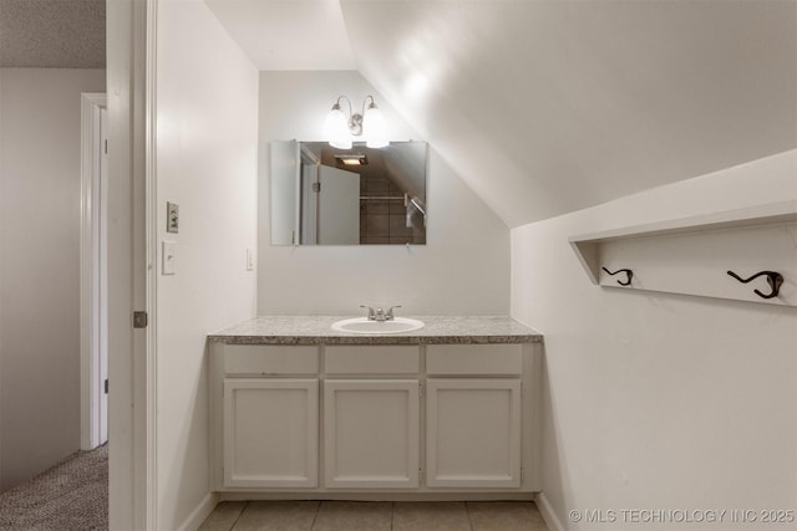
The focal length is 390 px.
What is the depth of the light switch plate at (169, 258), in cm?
140.1
